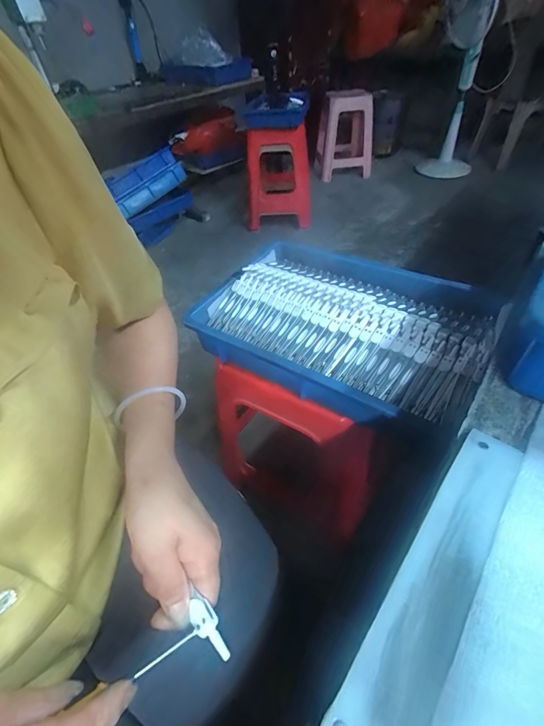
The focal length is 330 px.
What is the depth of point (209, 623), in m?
0.23
